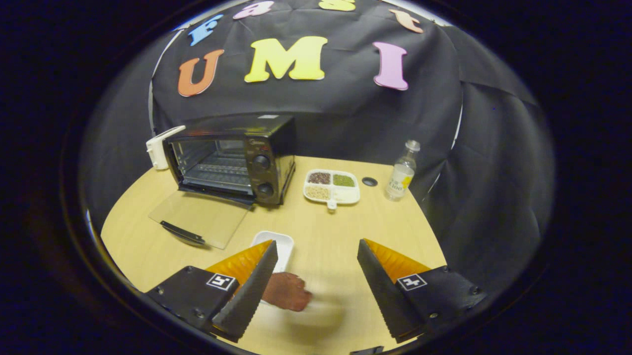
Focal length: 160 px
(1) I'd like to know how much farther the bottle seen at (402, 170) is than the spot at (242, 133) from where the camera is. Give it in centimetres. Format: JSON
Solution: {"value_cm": 9.2}
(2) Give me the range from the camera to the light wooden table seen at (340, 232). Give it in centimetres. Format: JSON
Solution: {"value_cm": 31.0}
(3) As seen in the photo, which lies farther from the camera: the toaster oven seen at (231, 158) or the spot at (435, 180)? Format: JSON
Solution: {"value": "spot at (435, 180)"}
